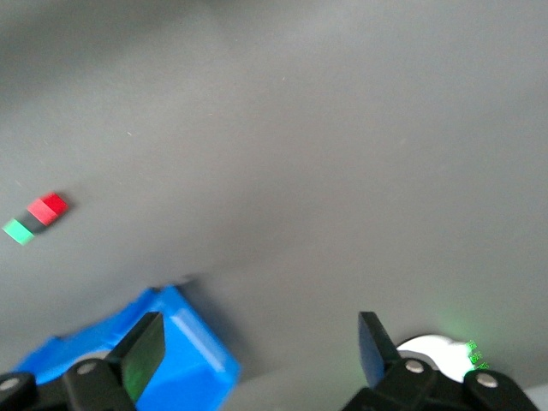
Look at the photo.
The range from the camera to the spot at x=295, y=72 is 20.1 inches.
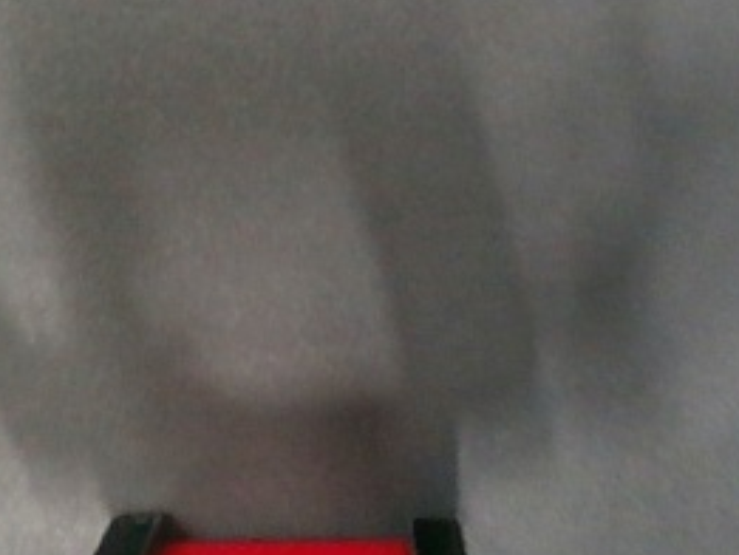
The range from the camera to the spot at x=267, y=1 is 5.2 inches.
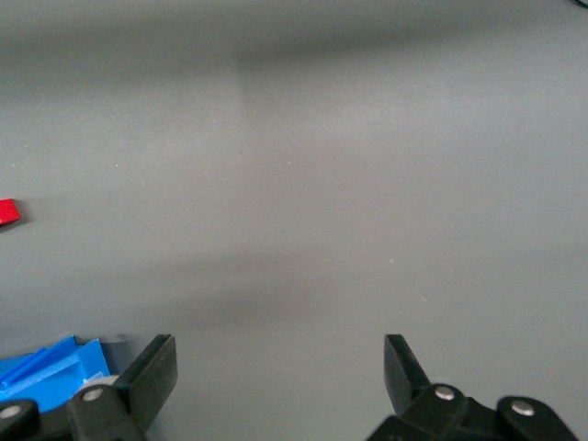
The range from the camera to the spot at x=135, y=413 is 4.6 inches.
